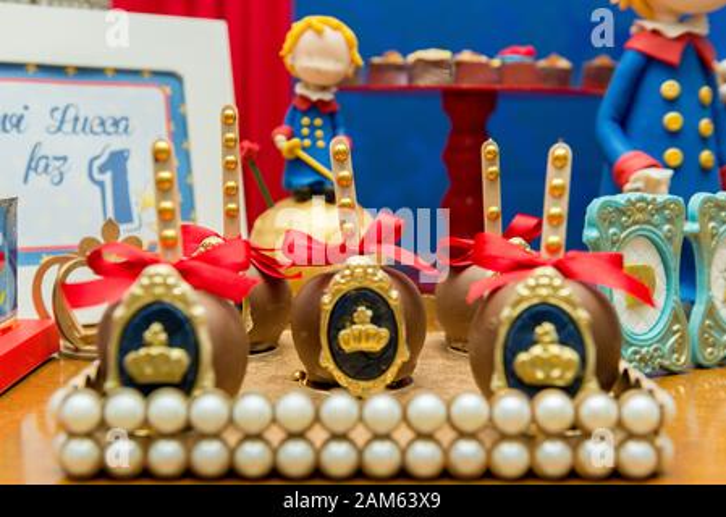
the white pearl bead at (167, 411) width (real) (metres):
0.020
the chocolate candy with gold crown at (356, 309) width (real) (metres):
0.066
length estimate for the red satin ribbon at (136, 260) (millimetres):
87
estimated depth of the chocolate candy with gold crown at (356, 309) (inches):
27.7
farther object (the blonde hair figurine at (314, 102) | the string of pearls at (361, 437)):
blonde hair figurine
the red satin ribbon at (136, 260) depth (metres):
0.666
